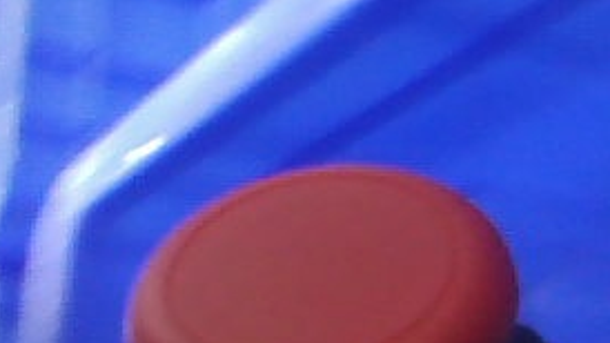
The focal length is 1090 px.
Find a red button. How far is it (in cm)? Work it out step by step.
Location: (330, 306)
Opposite edges: (130, 311), (515, 311)
Apparent span = 515 - 130 = 385 px
Physical span ~ 3.3 cm
Depth = focal length * physical span / apparent span = 1090 * 3.3 / 385 = 9.3 cm
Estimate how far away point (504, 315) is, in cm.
9.3
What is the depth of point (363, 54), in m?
0.21
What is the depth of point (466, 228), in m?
0.10
